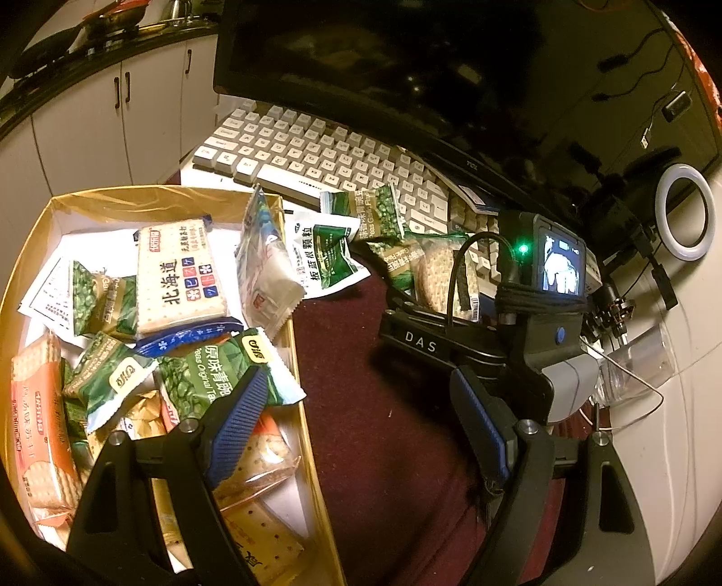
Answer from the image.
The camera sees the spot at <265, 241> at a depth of 14.3 centimetres.
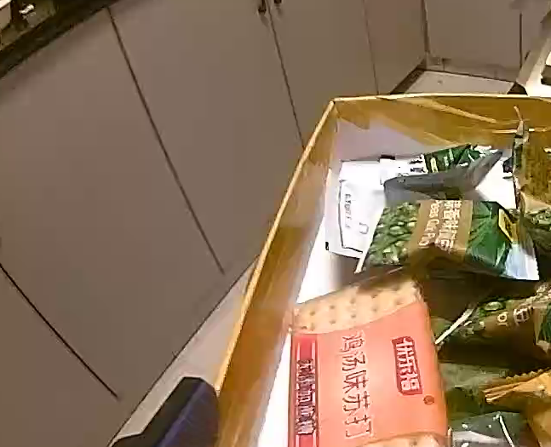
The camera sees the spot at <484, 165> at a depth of 24.1 centimetres.
